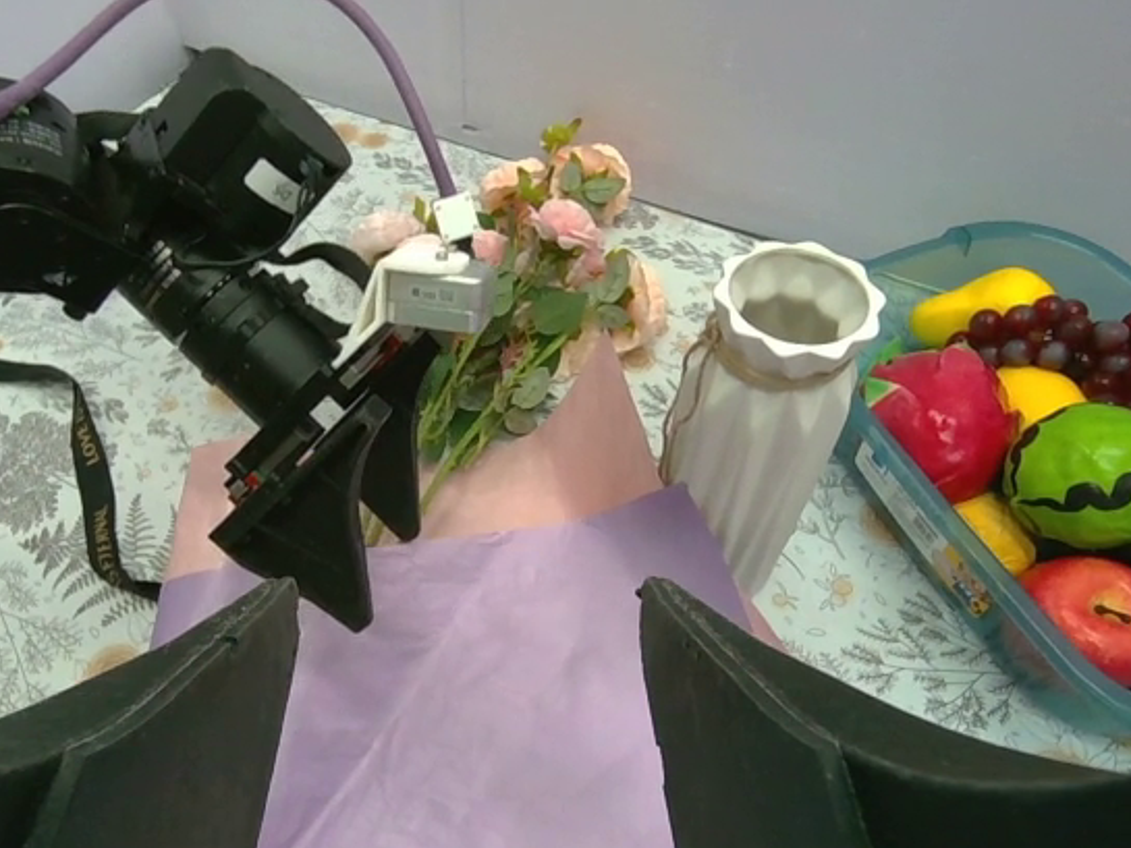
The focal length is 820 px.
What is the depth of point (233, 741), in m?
0.110
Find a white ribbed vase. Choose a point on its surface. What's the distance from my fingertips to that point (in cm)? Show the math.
Where the fingertips would meet: at (466, 595), depth ≈ 14.9 cm
White ribbed vase: at (756, 417), depth ≈ 36.4 cm
Ahead = object depth − fingertip depth = 36.4 − 14.9 = 21.5 cm
Right of the fingertips ≈ 12.8 cm
Down from the fingertips ≈ -5.2 cm
Distance = √(ahead² + right² + down²) = √(21.5² + 12.8² + (-5.2)²) = 25.6 cm
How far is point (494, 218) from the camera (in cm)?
70.0
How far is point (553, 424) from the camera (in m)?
0.599
